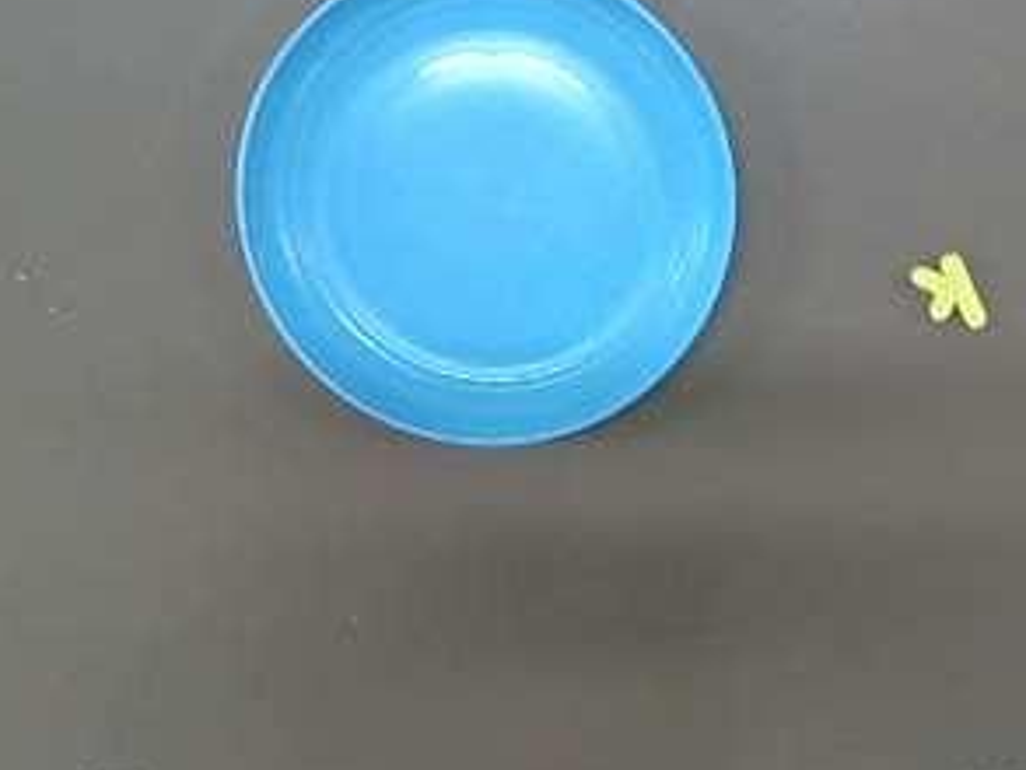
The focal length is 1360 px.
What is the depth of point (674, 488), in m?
0.581
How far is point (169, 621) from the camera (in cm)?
59.3
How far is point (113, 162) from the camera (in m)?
0.560
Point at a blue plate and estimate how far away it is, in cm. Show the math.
Pixel: (484, 190)
Endpoints: (239, 196), (733, 196)
Apparent size = 733 - 239 = 494 px
Real size ≈ 19.6 cm
Depth = focal length × real size / apparent size = 1360 × 19.6 / 494 = 54.0 cm
